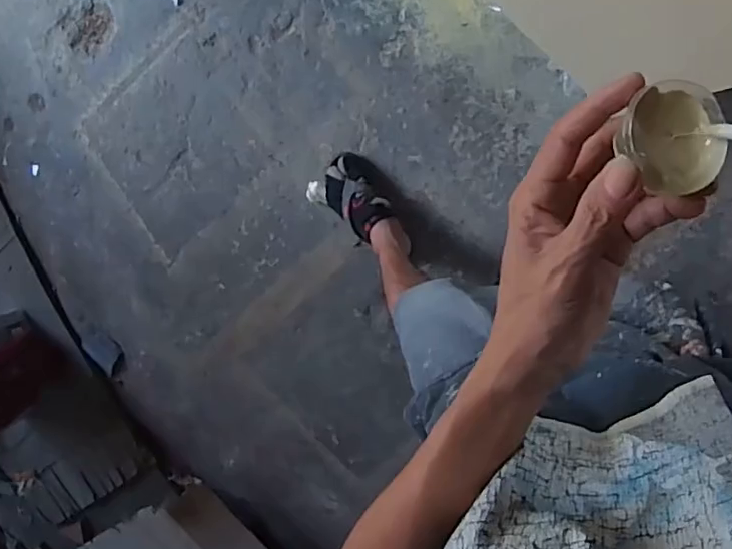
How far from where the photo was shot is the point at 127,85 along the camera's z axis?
4.565 ft

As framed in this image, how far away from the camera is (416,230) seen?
4.347 ft

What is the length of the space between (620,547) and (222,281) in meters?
1.23

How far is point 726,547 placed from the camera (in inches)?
9.74

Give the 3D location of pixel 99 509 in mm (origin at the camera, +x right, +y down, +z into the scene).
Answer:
(-828, 716, 1630)

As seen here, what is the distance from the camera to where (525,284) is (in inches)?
11.47

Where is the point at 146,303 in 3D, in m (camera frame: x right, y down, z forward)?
(-0.552, 0.087, 1.468)

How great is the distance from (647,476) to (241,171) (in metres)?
1.18

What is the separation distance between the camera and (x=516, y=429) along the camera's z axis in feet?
1.13

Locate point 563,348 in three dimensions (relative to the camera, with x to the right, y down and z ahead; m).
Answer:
(0.101, 0.040, 0.308)

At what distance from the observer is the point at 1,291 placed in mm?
1546

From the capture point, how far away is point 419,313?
820mm

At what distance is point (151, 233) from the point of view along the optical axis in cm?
143.6

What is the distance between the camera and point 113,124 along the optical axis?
1.40 m
